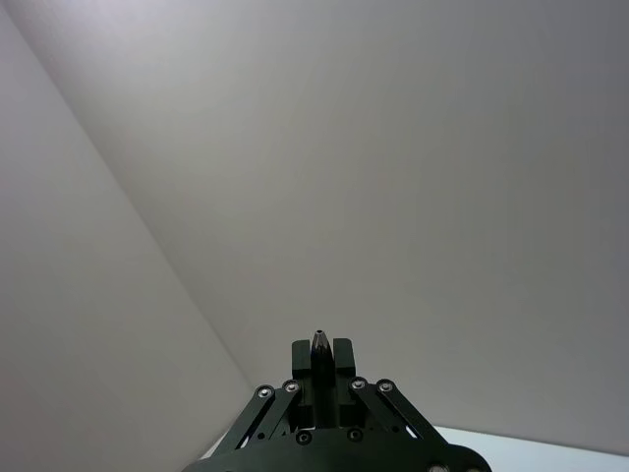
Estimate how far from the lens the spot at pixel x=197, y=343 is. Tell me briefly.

Depth: 84cm.

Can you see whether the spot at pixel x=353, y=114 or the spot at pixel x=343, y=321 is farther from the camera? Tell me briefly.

Farther: the spot at pixel x=343, y=321

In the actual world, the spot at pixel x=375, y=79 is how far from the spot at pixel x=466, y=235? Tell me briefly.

Close to 17cm.

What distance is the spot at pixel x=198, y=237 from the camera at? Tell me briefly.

70cm, roughly.

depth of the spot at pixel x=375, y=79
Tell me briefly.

The depth is 35cm.

